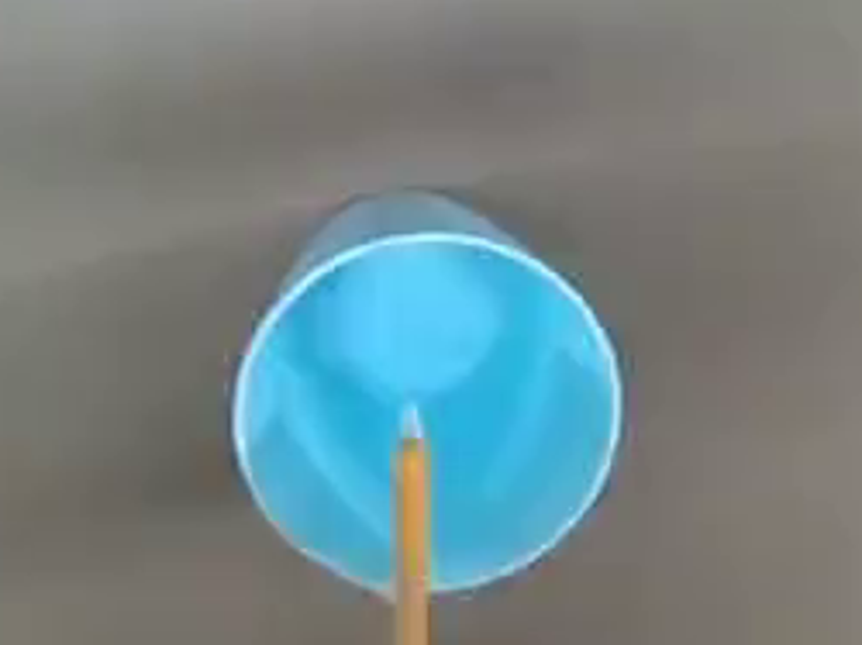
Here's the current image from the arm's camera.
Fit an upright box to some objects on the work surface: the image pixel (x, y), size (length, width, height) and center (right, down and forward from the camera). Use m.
blue cup: [401, 301]; [0.076, 0.074, 0.078]; [-0.004, 0.009, 0.306] m

